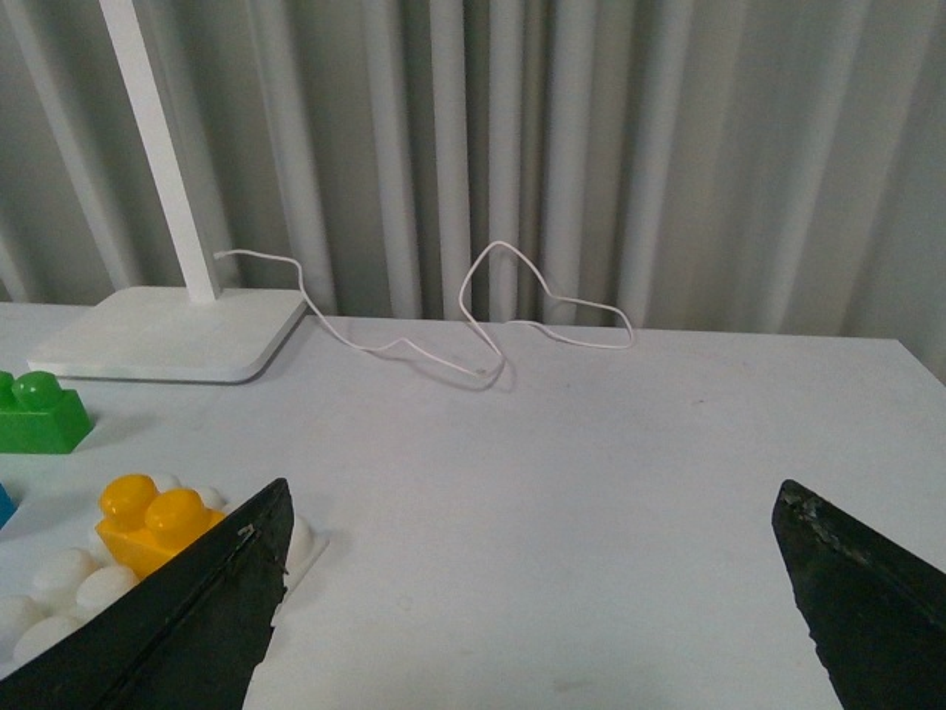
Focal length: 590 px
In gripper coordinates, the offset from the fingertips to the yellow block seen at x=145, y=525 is 6.6 in to the left, 5.6 in down and 5.1 in forward.
